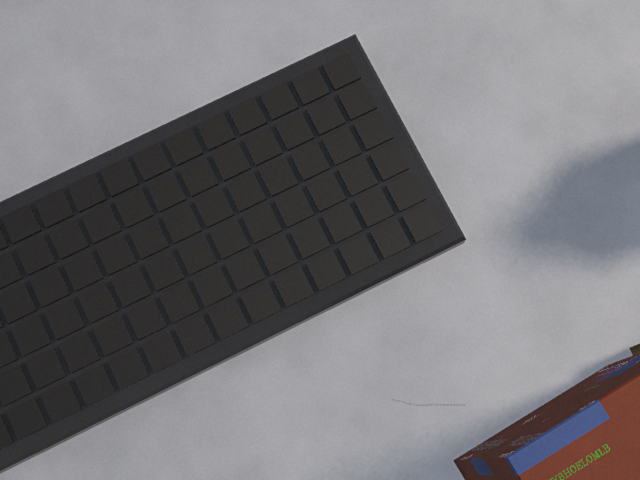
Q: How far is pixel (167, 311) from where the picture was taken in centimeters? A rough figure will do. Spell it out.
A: fifty-six centimetres
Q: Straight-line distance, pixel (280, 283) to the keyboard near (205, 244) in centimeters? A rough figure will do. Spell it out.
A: four centimetres
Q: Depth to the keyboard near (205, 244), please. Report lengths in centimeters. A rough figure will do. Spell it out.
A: fifty-seven centimetres
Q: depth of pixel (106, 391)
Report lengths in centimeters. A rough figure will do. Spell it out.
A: fifty-five centimetres
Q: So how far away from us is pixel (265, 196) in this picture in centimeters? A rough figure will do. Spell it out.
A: fifty-eight centimetres
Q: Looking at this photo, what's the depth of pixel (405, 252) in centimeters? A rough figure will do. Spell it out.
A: fifty-seven centimetres
